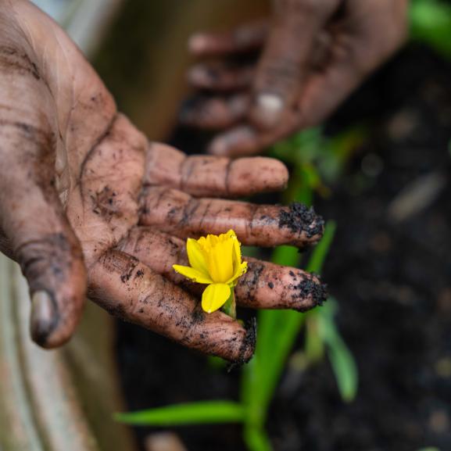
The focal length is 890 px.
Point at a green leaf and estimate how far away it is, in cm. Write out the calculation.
Position in the image: (276, 339)
Edges: (248, 419), (331, 222)
Apparent size = sqrt((331 - 248)^2 + (419 - 222)^2) = 214 px
Physical size ≈ 10.2 cm
Depth = focal length * physical size / apparent size = 890 * 10.2 / 214 = 42.4 cm
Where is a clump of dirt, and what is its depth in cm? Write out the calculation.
Position in the image: (301, 220)
Edges: (280, 212), (323, 227)
Apparent size = sqrt((323 - 280)^2 + (227 - 212)^2) = 46 px
Physical size ≈ 1.9 cm
Depth = focal length * physical size / apparent size = 890 * 1.9 / 46 = 36.8 cm
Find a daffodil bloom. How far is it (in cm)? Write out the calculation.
Position in the image: (215, 269)
Edges: (210, 234), (220, 308)
Apparent size = sqrt((220 - 210)^2 + (308 - 234)^2) = 75 px
Physical size ≈ 2.8 cm
Depth = focal length * physical size / apparent size = 890 * 2.8 / 75 = 33.2 cm
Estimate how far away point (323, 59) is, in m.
0.541
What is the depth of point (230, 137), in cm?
54.2
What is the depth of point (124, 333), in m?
0.503
